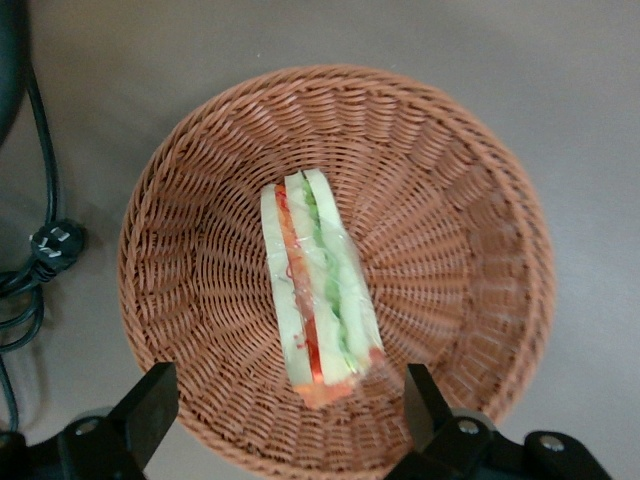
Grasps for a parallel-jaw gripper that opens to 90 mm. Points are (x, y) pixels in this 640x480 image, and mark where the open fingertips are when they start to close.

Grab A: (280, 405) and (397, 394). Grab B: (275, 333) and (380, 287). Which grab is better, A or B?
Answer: B

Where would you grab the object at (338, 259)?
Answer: [[262, 292], [378, 262]]

